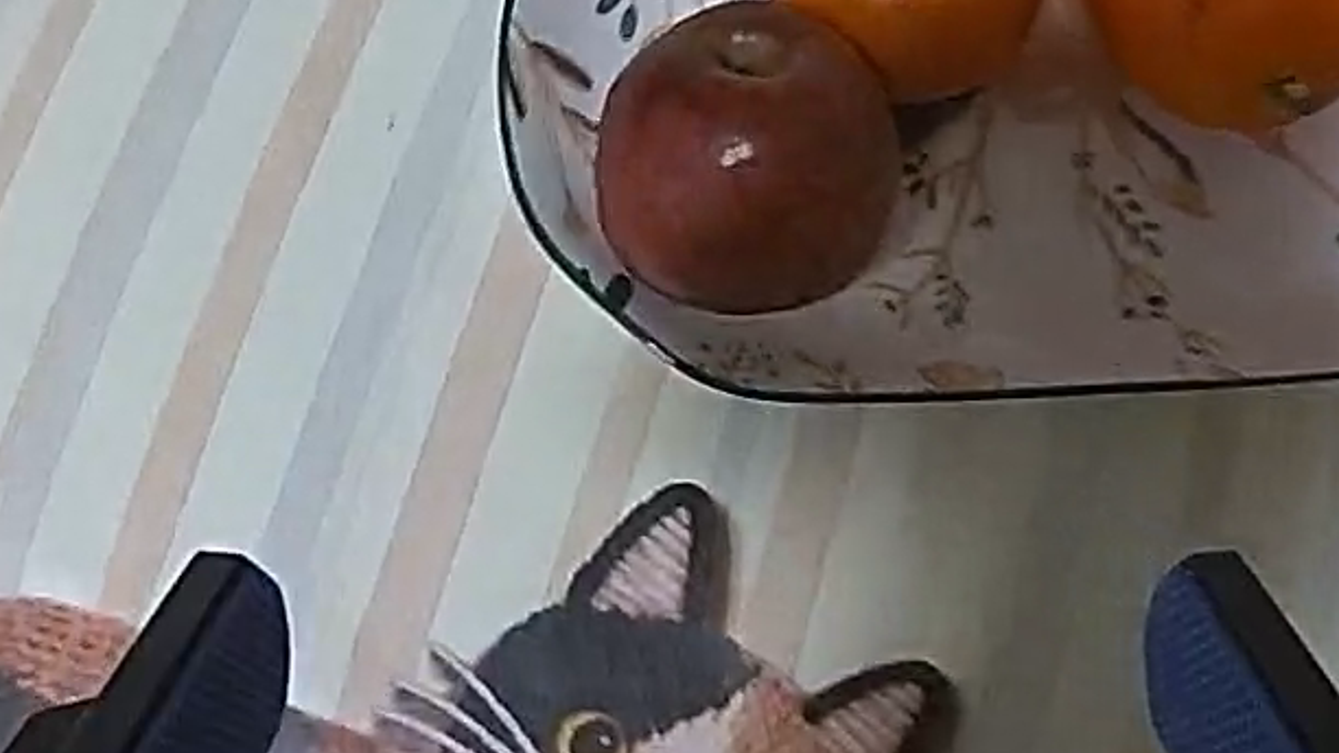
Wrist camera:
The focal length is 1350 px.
Is the measured width of the dark red apple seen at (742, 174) above 0.026 m? True or false?
True.
The floral plate seen at (1070, 233) doesn't move. Which way, right or left, does the dark red apple need to travel in the image to reach it?
Right.
